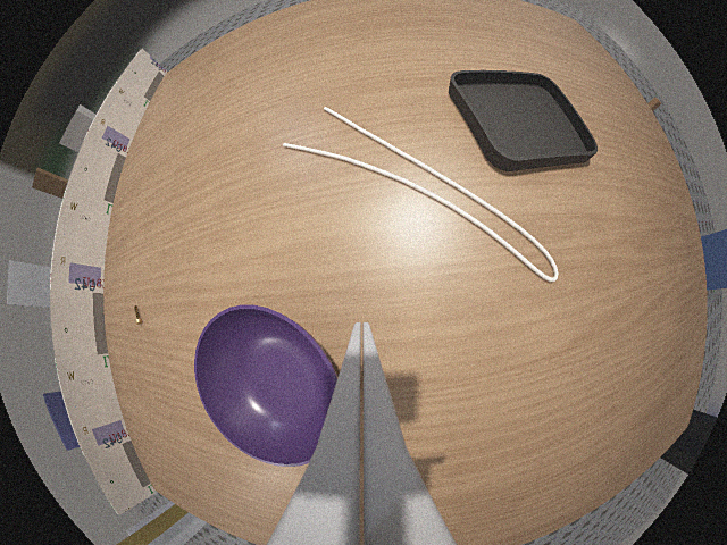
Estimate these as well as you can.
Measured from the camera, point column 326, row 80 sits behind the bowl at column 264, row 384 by 3.5 cm.
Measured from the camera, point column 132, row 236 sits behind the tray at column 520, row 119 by 7.8 cm.
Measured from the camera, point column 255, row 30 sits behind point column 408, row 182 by 9.9 cm.
